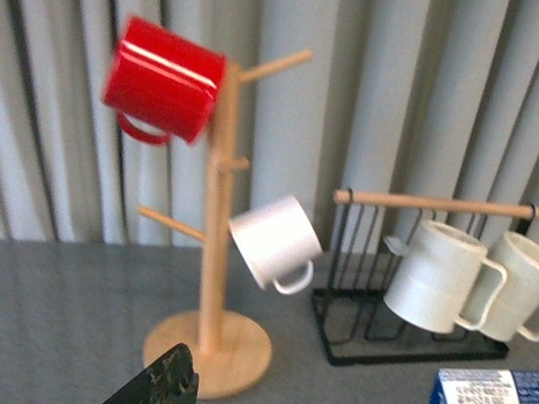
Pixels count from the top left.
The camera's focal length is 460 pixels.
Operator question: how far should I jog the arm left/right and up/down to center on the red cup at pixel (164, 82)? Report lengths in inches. 4.8 in left / 0.6 in up.
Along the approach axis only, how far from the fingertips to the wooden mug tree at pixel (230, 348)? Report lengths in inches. Roughly 11.0 in.
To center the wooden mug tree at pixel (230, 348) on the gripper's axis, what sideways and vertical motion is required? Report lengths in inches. 4.6 in left / 9.7 in down.
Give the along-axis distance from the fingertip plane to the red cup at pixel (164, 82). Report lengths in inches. Roughly 9.4 in.
